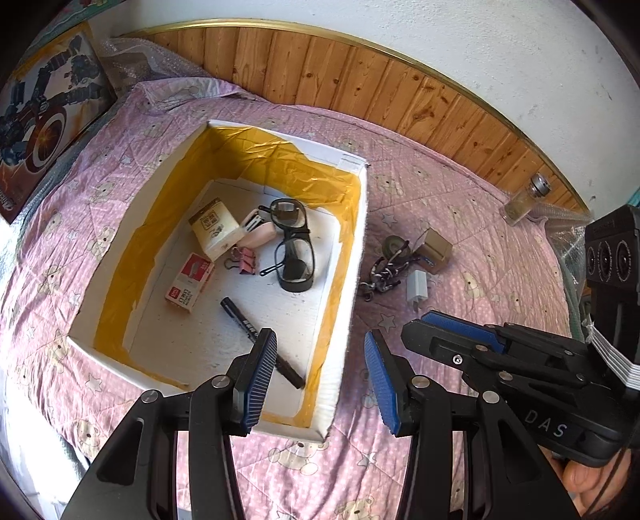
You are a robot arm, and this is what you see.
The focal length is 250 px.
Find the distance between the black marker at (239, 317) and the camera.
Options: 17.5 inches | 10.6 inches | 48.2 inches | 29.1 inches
10.6 inches
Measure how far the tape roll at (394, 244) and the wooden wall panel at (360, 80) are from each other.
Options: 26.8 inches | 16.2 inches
16.2 inches
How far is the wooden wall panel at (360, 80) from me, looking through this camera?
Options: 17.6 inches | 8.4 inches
17.6 inches
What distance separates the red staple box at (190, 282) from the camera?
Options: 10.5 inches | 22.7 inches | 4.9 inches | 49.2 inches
10.5 inches
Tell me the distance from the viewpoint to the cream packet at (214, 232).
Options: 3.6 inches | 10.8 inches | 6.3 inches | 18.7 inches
10.8 inches
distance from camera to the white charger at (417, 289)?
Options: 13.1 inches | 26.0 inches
13.1 inches
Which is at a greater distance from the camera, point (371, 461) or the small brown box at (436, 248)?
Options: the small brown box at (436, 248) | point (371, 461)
the small brown box at (436, 248)
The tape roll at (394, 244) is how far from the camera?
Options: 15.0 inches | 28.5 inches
15.0 inches
